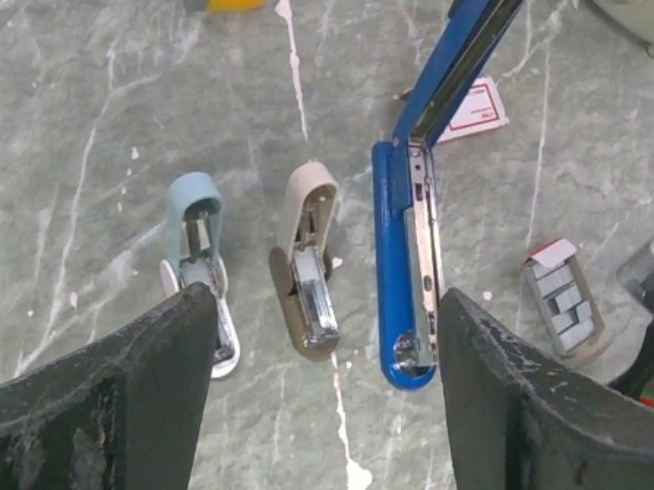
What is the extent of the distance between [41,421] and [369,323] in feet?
1.036

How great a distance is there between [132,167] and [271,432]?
0.527 feet

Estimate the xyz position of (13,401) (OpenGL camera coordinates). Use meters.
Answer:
(-0.039, -0.020, -0.081)

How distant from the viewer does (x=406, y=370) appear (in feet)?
1.247

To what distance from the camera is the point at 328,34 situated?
40.2cm

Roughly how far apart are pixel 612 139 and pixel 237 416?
1.190ft

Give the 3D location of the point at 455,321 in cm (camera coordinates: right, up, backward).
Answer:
(2.5, -1.5, -12.4)

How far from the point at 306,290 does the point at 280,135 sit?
97 millimetres

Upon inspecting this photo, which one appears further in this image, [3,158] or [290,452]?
[290,452]

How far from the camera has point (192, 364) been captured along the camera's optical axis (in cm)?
12.8

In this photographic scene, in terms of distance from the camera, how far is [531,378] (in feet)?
0.294

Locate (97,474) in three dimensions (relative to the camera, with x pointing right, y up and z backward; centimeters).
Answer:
(-2.9, -2.9, -8.2)

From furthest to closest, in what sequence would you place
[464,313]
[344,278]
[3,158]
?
[344,278] → [3,158] → [464,313]

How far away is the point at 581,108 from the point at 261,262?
0.965ft

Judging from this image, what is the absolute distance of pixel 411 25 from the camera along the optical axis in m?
0.432

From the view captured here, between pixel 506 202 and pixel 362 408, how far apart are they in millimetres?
179

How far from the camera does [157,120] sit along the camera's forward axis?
34.9 cm

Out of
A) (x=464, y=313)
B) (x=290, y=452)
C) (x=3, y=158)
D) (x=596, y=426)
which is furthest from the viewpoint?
(x=290, y=452)

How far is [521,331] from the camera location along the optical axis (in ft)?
1.402

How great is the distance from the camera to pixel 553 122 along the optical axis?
0.473 m

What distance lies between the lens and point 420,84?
359 mm

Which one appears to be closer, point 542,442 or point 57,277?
point 542,442
